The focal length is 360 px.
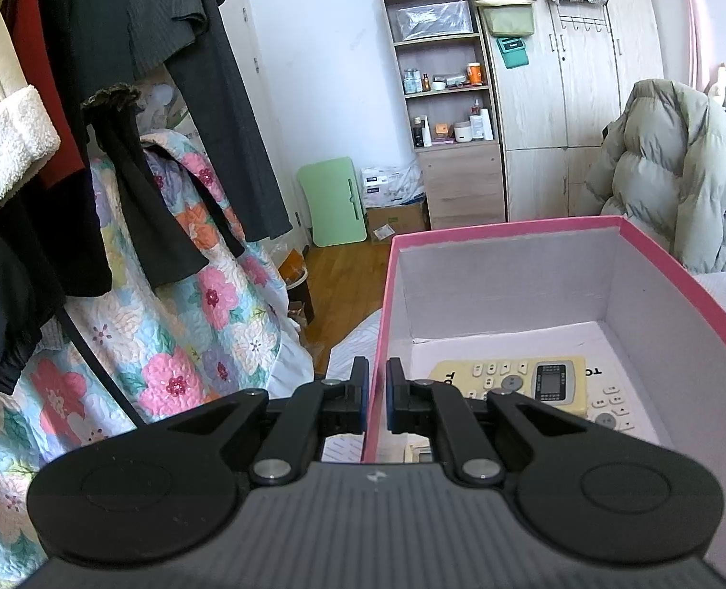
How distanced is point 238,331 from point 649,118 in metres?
1.376

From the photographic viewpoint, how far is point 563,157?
5.500 ft

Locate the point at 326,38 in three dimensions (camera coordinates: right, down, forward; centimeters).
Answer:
(-24.0, -159.5, 179.4)

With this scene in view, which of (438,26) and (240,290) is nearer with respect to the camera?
(240,290)

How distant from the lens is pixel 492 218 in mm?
1980

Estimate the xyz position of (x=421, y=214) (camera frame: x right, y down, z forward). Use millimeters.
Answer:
(361, -499, 2152)

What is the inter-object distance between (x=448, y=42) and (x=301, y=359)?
1.832 metres

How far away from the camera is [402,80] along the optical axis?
5.511 ft

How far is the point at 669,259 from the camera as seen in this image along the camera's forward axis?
0.180 metres

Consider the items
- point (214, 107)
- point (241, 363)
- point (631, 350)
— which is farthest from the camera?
point (241, 363)

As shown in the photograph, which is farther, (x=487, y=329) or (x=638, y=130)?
(x=638, y=130)

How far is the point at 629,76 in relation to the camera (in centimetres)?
130.5

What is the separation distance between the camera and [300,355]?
1.152 m

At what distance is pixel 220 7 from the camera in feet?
4.619

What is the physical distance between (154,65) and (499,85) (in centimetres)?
164.2

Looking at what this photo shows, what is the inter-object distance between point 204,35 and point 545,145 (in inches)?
69.07

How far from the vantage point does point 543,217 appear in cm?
190.2

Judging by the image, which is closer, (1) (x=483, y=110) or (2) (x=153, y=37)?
(2) (x=153, y=37)

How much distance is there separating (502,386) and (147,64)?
884 millimetres

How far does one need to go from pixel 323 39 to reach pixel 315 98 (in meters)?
0.411

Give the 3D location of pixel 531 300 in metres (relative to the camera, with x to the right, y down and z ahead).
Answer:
(0.151, 0.006, 0.295)

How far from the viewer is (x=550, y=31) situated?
50.46 inches

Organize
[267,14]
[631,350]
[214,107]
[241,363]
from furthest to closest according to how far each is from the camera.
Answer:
[267,14] > [241,363] > [214,107] > [631,350]
